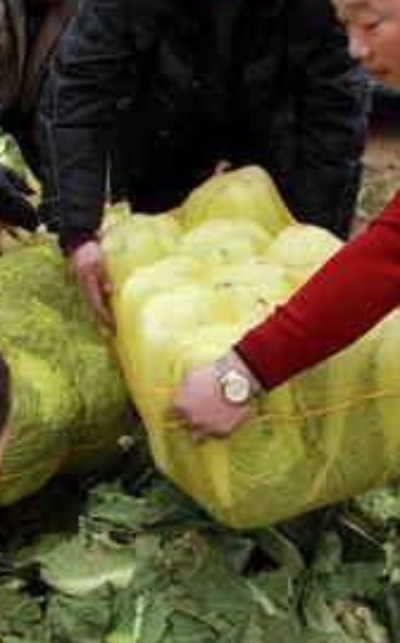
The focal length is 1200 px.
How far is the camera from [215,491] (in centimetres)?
246

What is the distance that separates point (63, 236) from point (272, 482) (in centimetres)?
87

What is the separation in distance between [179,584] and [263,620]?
0.65 ft

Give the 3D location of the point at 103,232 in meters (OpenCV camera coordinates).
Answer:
(-0.24, -0.22, 2.93)

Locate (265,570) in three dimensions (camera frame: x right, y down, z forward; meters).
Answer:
(0.15, 0.56, 2.70)

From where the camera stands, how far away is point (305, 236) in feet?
8.81

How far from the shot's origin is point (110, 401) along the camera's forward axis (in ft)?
9.51

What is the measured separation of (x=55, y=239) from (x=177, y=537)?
929 mm

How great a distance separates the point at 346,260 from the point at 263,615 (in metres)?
0.80

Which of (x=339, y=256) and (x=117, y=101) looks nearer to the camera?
(x=339, y=256)

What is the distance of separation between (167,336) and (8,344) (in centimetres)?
56

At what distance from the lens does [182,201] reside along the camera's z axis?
345 centimetres

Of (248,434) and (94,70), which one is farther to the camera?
(94,70)

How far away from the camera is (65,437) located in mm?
2807

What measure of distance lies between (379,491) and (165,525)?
1.96ft

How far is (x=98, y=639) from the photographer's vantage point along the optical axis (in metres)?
2.52

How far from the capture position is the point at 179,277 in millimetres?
2639

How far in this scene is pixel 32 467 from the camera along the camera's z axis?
2770 millimetres

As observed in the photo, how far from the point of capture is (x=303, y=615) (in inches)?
104

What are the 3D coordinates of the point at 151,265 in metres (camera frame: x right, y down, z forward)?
(-0.11, -0.13, 2.72)

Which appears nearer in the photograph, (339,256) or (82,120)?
(339,256)
